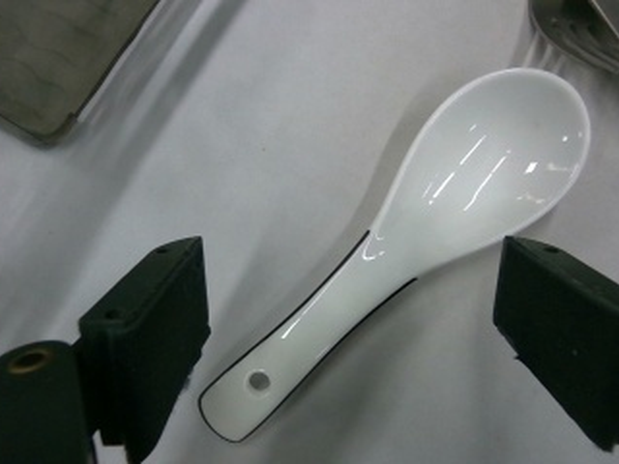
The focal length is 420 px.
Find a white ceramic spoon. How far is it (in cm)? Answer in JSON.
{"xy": [451, 211], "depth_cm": 12.3}
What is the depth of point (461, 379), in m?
0.122
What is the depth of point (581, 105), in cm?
11.3
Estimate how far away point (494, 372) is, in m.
0.123
